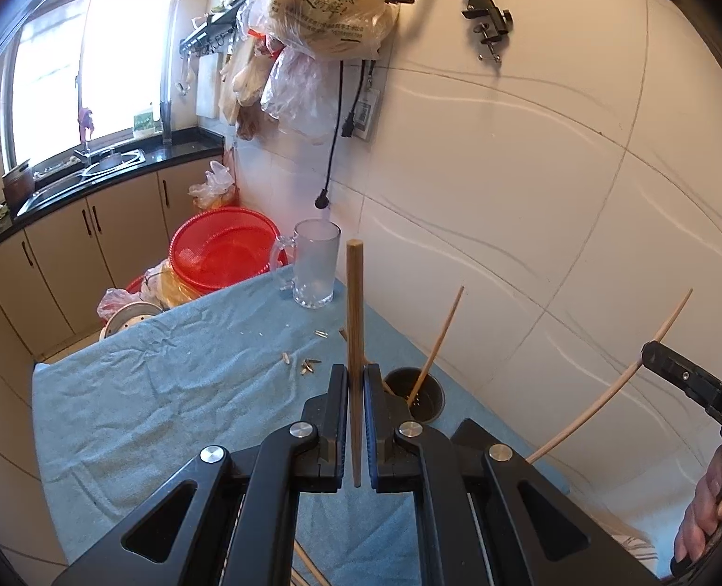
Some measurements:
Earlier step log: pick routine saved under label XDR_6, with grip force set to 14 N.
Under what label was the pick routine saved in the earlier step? XDR_6
how far away is the spot at pixel <291, 307> from the camera in this shot
Give it in cm. The camera is 53.8cm from the spot at pixel <291, 307>.
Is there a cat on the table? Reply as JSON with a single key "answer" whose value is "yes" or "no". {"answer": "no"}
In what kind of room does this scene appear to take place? A kitchen
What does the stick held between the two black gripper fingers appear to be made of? Wood
Of the brown chopstick at <355, 314> and the black holder at <428, 398>, which is a longer way from the camera? The black holder is farther.
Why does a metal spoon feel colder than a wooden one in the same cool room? Metal conducts heat away from your hand faster than wood does.
Given the spot at pixel <283, 105> and the spot at pixel <376, 442>, return the one farther from the camera. the spot at pixel <283, 105>
